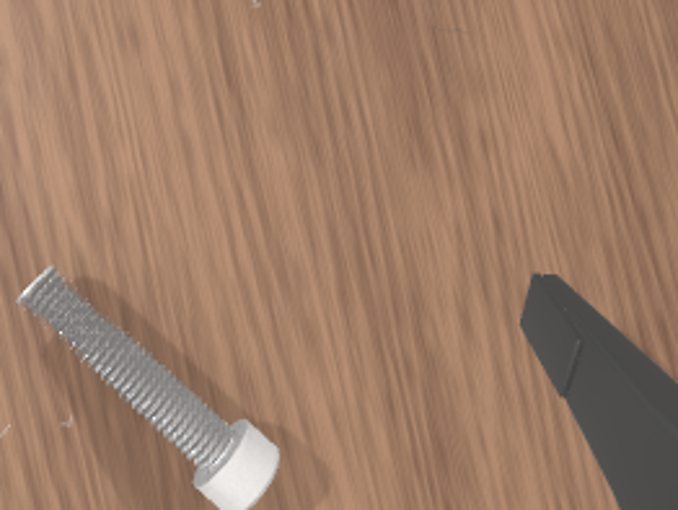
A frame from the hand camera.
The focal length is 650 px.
Between point (412, 86) and the bolt located at (164, 399), the one more in the foreground is the bolt located at (164, 399).
The 3D distance between point (221, 154) and the bolt located at (164, 399) comes to 5.1 centimetres.
Measured from the camera, point (190, 29) is 13.4 centimetres away.
The direct distance between point (498, 322) and point (332, 50) works out to 7.1 centimetres.
In camera coordinates, point (498, 322) has a depth of 15.5 centimetres.
In camera coordinates, point (221, 154) has a depth of 13.7 centimetres.
Measured from the camera, the closer of point (446, 420) and point (14, 9) is point (14, 9).
